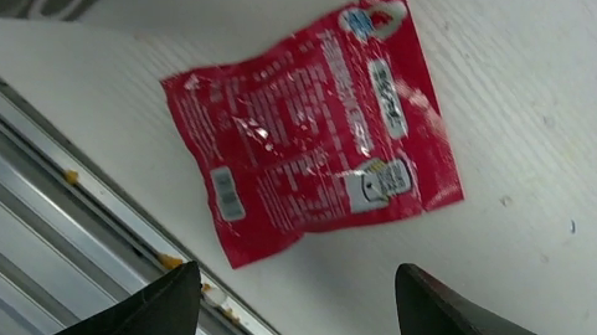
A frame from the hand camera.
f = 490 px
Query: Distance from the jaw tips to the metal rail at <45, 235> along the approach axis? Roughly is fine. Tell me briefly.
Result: I'd say 0.05 m.
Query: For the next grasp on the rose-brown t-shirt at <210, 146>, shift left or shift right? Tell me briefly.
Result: The camera can't see the rose-brown t-shirt from here.
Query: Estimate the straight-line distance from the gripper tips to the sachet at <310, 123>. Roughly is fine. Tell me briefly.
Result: 0.07 m.
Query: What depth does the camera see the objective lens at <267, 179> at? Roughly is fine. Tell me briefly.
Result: I can't find the objective lens in this picture.
